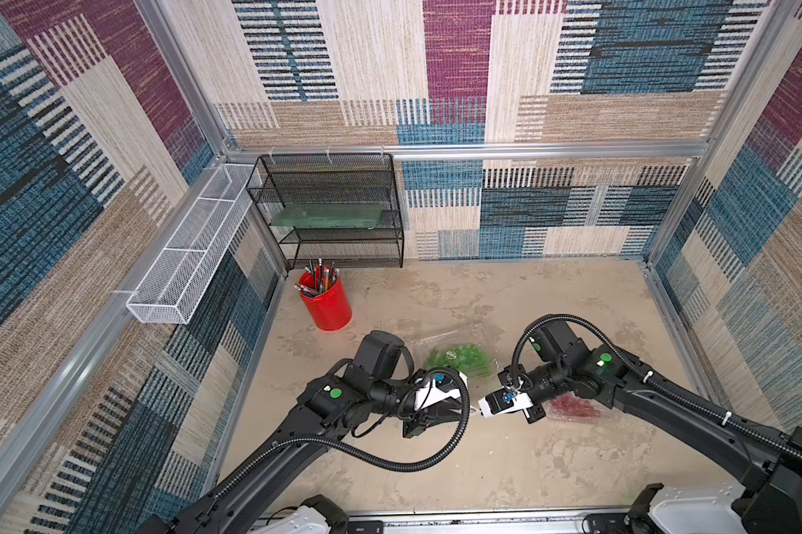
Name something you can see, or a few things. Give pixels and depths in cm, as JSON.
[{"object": "red pen cup", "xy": [323, 293], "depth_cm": 97.2}, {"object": "green tray on shelf", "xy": [300, 215], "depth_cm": 100.0}, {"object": "pens in cup", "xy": [319, 279], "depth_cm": 101.1}, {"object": "black wire mesh shelf", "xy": [317, 207], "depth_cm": 109.2}]
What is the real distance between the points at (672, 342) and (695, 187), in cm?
42.4
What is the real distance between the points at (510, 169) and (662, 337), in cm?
61.7
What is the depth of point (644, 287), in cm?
116.5
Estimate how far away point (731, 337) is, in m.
0.93
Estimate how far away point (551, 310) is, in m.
1.11
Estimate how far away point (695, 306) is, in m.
1.06
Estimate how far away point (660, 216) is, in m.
1.16
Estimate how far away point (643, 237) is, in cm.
122.2
